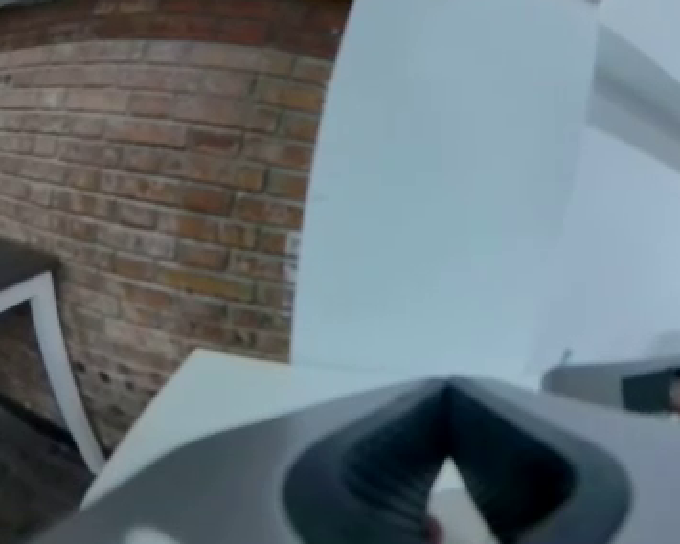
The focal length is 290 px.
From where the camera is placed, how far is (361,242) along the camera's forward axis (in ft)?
1.331

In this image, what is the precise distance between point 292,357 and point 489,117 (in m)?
0.471

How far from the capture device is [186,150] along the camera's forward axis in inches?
22.64

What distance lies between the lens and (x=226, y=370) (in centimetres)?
44.1

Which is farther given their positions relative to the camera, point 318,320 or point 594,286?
point 594,286

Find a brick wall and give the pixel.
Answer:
(117, 169)

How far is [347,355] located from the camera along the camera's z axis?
0.462m

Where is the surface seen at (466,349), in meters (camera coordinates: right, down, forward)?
(0.202, 0.136, 0.445)

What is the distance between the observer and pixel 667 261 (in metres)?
0.538

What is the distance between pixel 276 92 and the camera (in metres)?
0.528

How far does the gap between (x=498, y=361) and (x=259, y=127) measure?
2.078 ft

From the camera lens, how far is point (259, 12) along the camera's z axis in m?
0.477

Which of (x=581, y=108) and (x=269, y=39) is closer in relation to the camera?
(x=581, y=108)

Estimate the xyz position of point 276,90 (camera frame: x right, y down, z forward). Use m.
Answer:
(-0.145, -0.347, 0.527)

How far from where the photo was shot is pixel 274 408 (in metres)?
0.389

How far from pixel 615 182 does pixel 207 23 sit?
105.5 cm

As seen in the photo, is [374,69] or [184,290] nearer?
[374,69]

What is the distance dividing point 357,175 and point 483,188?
183 mm
